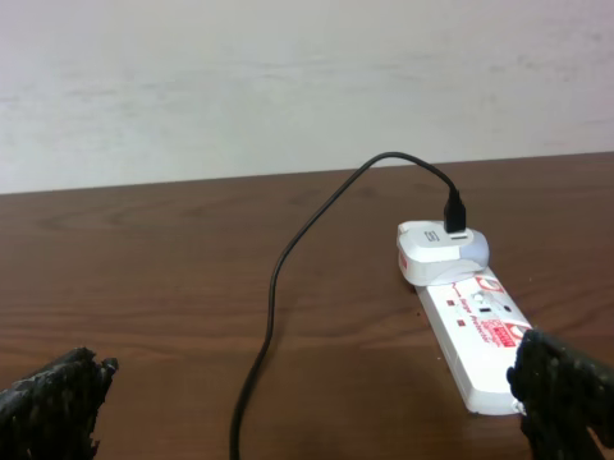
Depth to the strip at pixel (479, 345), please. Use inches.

11.3 inches.

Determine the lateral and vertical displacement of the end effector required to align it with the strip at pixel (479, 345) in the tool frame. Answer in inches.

Right by 5.0 inches, then down by 4.8 inches.

